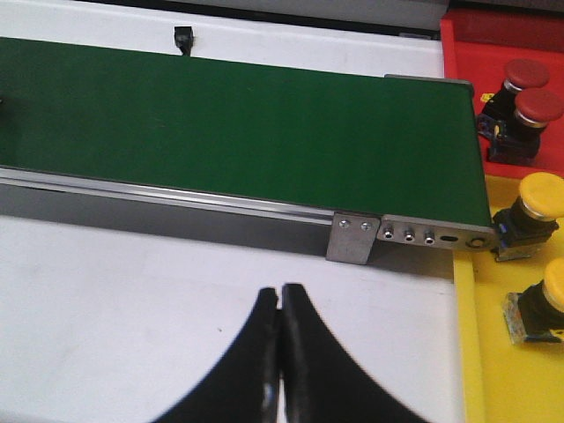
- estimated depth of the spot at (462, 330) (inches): 12
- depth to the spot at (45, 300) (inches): 13
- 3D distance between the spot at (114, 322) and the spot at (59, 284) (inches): 2
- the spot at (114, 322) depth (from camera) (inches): 13
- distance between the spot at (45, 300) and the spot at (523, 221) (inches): 14
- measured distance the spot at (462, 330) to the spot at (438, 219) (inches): 3
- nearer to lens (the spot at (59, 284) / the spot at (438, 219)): spot at (438, 219)
